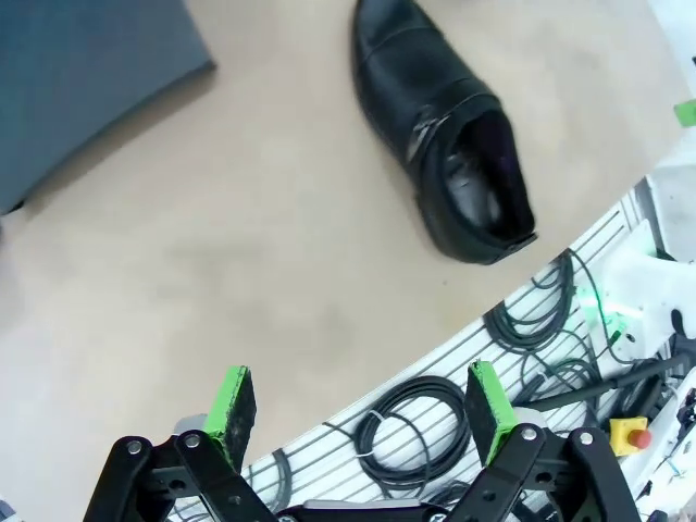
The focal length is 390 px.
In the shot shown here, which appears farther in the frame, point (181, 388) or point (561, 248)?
point (561, 248)

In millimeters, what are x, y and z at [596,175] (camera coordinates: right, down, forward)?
(298, -107, 395)

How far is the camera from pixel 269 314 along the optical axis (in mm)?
336

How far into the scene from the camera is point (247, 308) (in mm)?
332

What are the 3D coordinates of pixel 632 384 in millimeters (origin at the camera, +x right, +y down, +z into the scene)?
(574, 239, 616)

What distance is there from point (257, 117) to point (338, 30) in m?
0.116

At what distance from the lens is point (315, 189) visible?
1.098 feet

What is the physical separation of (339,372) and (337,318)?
0.052m

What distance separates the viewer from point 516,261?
1.248ft

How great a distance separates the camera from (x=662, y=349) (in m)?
0.648

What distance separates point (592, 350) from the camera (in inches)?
23.32

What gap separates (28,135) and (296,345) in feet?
0.956

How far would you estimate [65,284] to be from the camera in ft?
0.970

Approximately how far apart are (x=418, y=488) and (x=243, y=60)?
605mm

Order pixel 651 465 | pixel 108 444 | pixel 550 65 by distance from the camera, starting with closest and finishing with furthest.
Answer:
pixel 108 444
pixel 550 65
pixel 651 465

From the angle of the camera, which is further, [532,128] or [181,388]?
[532,128]

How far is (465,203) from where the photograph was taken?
309 mm

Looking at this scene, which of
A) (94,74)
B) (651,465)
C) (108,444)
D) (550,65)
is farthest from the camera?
(651,465)

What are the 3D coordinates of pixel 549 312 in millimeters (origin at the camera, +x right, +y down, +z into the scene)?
(319, 74, 559)

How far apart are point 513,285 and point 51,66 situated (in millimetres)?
467

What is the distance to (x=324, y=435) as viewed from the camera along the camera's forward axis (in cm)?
50.6

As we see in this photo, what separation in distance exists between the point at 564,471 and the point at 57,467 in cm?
46.4

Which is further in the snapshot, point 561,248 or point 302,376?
point 561,248
